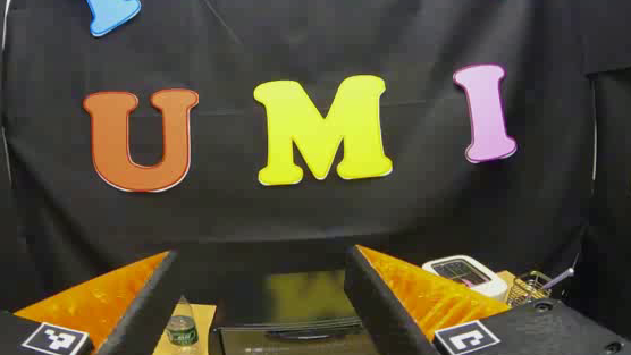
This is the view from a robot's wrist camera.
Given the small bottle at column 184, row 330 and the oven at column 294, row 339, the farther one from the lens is the small bottle.
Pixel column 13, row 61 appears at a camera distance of 66 centimeters.
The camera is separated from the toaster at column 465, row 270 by 63 centimeters.
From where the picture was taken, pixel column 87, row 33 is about 72 centimeters away.
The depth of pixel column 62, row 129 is 74 centimeters.
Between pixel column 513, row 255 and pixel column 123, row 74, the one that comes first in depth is pixel column 123, row 74.
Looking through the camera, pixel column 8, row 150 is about 69 centimeters away.
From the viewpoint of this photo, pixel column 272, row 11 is 79 centimeters away.
